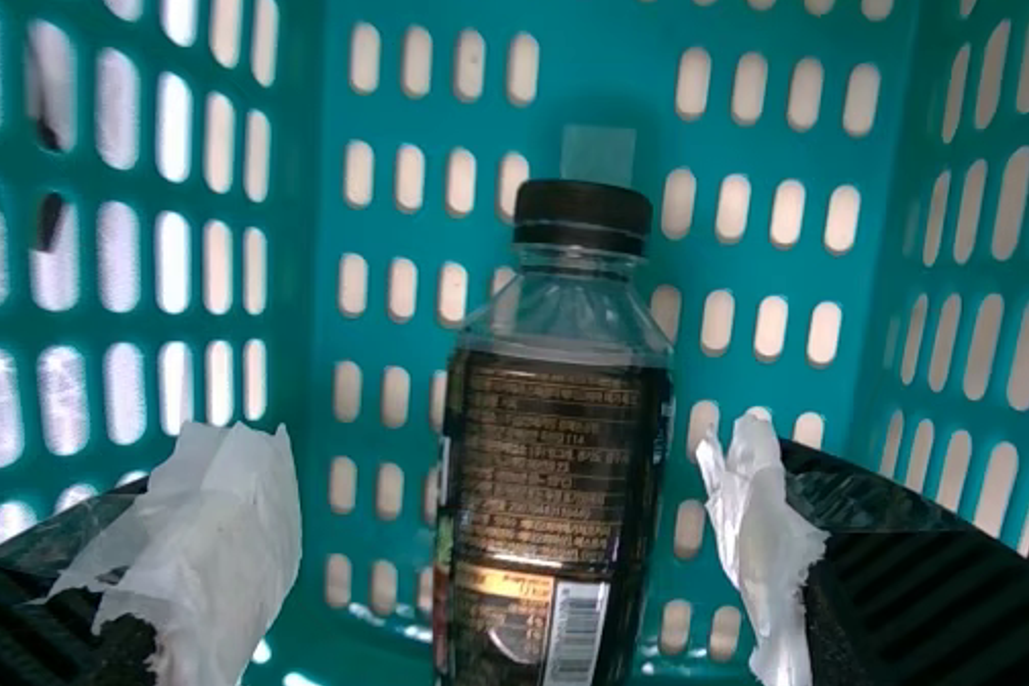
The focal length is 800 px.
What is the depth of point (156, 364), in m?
0.21
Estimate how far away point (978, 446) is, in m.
0.19
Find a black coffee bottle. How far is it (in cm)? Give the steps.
Pixel: (548, 501)
Edge pixels: (441, 458), (656, 479)
Apparent size = sqrt((656 - 441)^2 + (479 - 458)^2) = 216 px
Real size ≈ 5.9 cm
Depth = focal length * real size / apparent size = 800 * 5.9 / 216 = 21.9 cm
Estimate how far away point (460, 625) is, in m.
0.23
